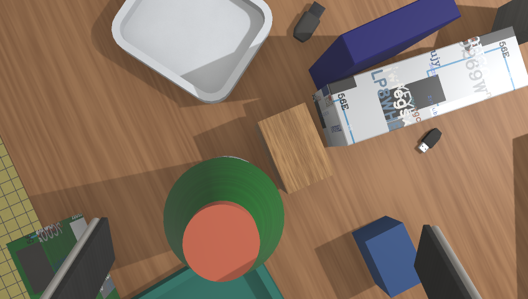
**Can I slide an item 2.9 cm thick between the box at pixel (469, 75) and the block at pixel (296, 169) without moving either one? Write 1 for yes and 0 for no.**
0

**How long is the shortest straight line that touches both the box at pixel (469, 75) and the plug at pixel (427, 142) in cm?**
1.4

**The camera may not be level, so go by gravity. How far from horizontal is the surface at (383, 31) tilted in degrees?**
0

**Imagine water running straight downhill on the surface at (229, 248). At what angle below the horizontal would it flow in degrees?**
0

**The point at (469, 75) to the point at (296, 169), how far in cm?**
15.2

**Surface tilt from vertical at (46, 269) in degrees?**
90

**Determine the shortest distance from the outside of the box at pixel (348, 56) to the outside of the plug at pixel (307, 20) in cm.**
2.3

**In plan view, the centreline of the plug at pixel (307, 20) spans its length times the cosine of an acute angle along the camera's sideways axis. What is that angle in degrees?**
58

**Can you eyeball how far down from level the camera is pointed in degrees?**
86

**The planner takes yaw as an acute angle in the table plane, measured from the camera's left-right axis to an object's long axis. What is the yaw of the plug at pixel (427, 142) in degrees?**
48

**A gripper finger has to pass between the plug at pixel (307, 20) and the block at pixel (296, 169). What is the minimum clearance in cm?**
5.9

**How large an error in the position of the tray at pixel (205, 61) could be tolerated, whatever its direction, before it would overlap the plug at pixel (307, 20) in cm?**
2.1

